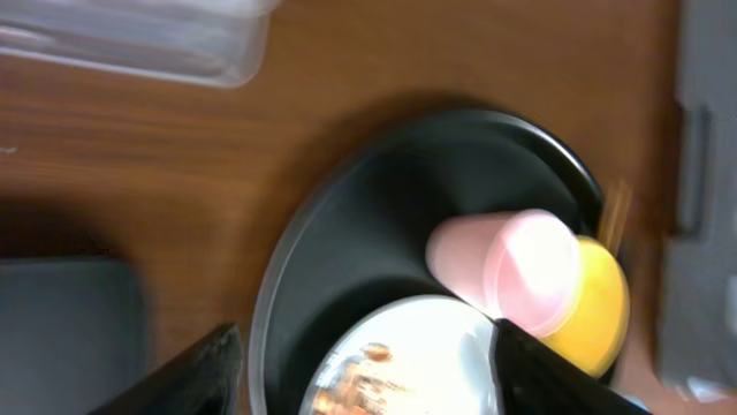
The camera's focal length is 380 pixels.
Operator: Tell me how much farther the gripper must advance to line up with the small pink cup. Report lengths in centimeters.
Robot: 15
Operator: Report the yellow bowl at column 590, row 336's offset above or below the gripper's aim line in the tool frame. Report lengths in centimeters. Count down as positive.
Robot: 17
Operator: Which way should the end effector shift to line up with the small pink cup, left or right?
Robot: right
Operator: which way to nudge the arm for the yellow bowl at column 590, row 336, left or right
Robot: right
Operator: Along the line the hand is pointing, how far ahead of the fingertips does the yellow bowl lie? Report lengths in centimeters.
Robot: 17
